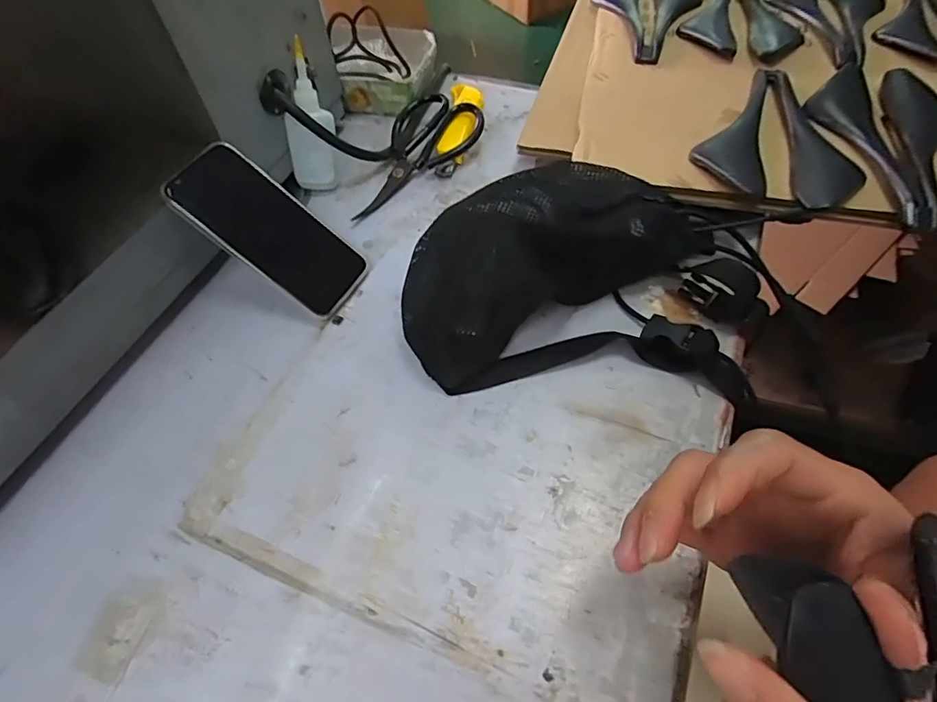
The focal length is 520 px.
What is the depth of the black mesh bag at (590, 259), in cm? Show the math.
Opposite edges: (402, 323), (716, 335)
True size across the view ≈ 25.6 cm
Apparent size = √((716 - 402)² + (335 - 323)²) = 314 px
Distance = focal length · true size / apparent size = 520 · 25.6 / 314 = 42.4 cm
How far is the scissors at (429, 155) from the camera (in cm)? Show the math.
Opposite edges: (478, 91), (354, 221)
True size across the view ≈ 19.4 cm
Apparent size = √((478 - 354)² + (221 - 91)²) = 180 px
Distance = focal length · true size / apparent size = 520 · 19.4 / 180 = 56.0 cm
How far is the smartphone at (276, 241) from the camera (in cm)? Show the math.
Opposite edges: (187, 165), (347, 297)
True size across the view ≈ 18.2 cm
Apparent size = √((347 - 187)² + (297 - 165)²) = 207 px
Distance = focal length · true size / apparent size = 520 · 18.2 / 207 = 45.7 cm
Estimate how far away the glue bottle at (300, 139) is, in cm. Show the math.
Opposite edges: (298, 34), (303, 189)
True size across the view ≈ 15.3 cm
Apparent size = √((303 - 298)² + (189 - 34)²) = 155 px
Distance = focal length · true size / apparent size = 520 · 15.3 / 155 = 51.3 cm
